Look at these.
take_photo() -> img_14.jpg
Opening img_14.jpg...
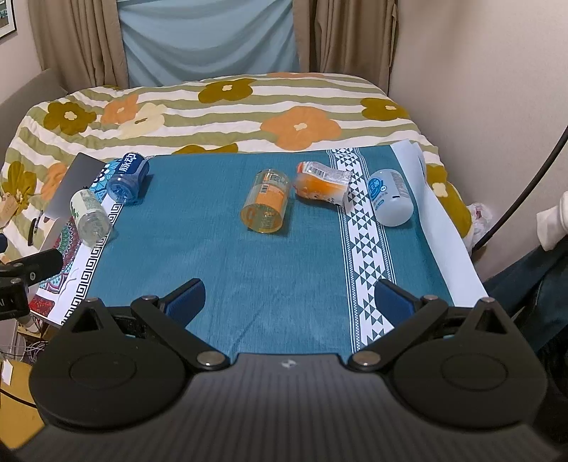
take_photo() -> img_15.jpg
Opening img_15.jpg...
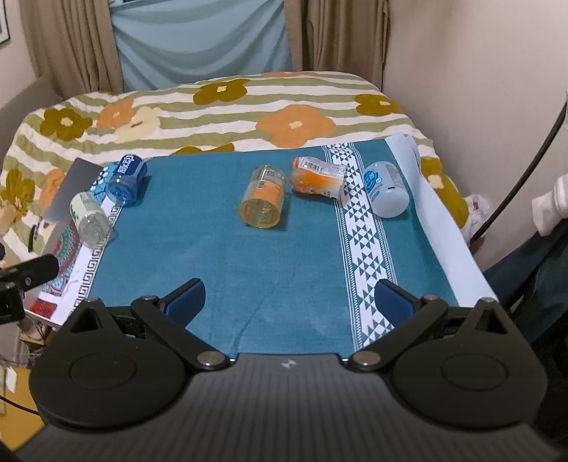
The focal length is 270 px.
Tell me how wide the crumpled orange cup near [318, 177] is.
around 5.6 centimeters
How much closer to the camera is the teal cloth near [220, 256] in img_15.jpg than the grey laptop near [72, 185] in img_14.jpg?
25.6 centimeters
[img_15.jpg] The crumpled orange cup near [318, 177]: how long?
around 8.2 centimeters
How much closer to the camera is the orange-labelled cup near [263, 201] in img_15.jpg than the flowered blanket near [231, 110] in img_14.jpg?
64.9 centimeters
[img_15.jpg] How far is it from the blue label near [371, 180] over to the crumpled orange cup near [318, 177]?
around 8.4 centimeters
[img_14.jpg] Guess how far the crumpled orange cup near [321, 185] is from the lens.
around 39.2 centimeters
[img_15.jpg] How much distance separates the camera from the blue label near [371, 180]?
around 39.6 centimeters
